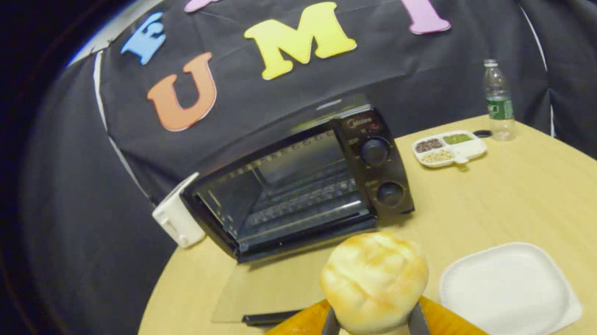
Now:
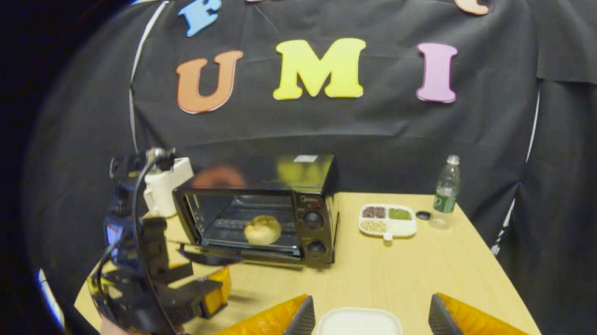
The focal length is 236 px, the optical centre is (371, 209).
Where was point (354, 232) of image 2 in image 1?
[418, 170]
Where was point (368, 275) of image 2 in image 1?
[467, 208]
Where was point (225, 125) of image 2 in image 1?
[224, 127]
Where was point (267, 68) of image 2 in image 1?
[244, 56]
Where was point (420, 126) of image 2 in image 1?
[430, 58]
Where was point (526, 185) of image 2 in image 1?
[557, 89]
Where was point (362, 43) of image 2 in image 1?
[331, 4]
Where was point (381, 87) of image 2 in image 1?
[372, 35]
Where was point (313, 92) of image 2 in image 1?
[304, 59]
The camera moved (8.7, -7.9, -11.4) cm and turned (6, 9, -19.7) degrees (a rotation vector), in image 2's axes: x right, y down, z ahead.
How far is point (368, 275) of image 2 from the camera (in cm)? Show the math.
Same point in image 1: (467, 208)
Lens distortion: too large to triangulate
Depth ≈ 48.1 cm
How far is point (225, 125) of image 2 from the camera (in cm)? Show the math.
Same point in image 1: (224, 127)
Lens distortion: too large to triangulate
Depth ≈ 78.4 cm
